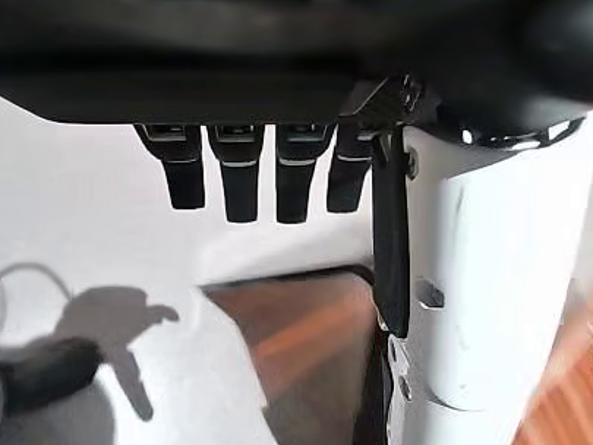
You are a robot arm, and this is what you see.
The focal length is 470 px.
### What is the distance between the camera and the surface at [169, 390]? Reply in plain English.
Roughly 59.0 cm.

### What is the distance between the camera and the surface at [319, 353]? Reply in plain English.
Roughly 68.6 cm.

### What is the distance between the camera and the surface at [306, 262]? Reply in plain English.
Roughly 73.3 cm.

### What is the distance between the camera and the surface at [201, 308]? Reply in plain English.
Roughly 64.3 cm.

